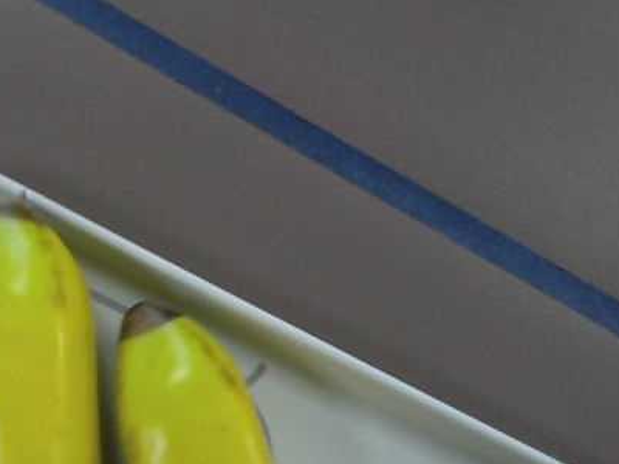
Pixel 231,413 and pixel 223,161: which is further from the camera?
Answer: pixel 223,161
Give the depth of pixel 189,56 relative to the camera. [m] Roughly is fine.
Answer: 0.20
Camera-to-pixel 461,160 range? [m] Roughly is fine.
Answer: 0.22
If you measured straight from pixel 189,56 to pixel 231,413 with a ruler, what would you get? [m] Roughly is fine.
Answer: 0.10
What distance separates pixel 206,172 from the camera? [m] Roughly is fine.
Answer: 0.20
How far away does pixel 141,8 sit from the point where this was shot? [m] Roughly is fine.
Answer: 0.20
